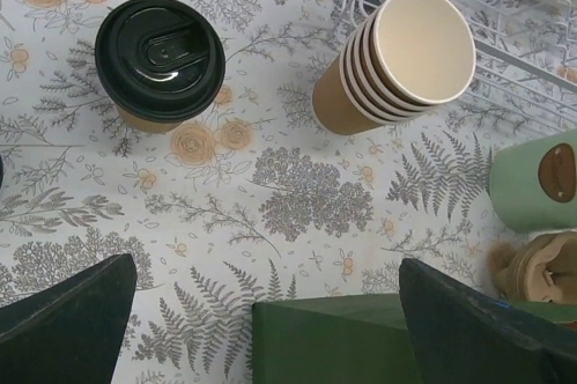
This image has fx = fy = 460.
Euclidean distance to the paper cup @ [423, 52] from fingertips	251 mm
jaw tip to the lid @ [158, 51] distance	212 mm
